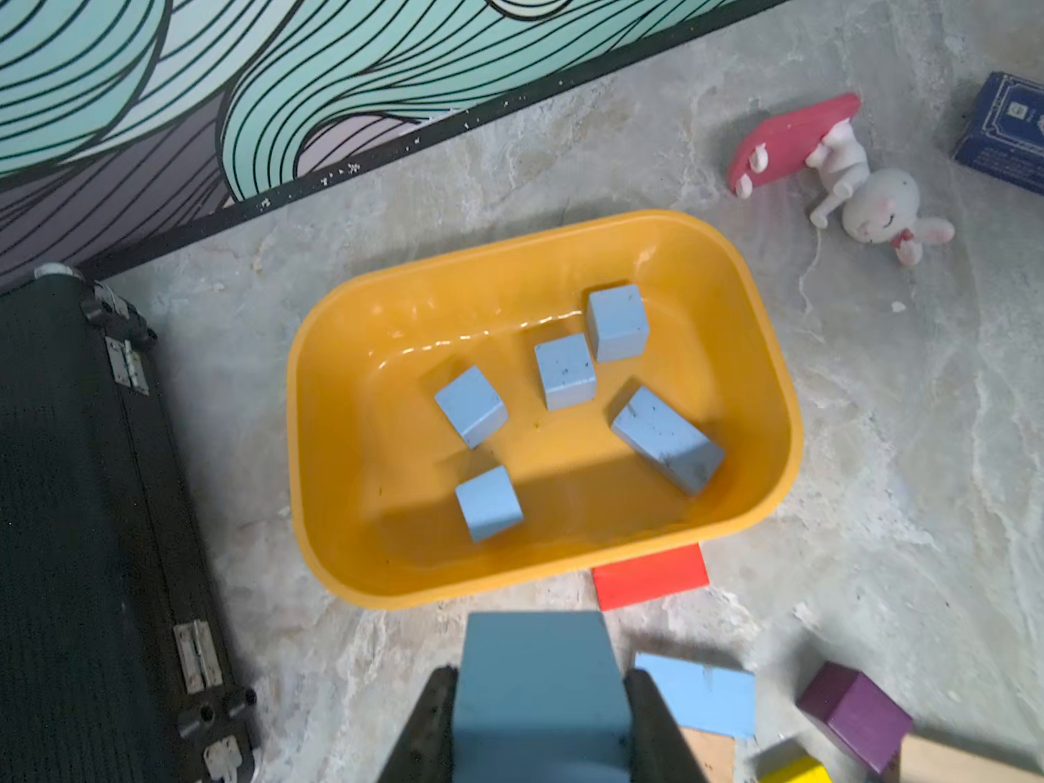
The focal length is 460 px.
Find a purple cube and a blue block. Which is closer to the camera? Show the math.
Purple cube: pixel (844, 701), depth ≈ 21.7 cm
Blue block: pixel (650, 428), depth ≈ 27.0 cm
Compare the depths: 21.7 < 27.0
Closer: purple cube
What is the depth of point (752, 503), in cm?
21.6
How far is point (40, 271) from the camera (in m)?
0.268
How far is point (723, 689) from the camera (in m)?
0.235
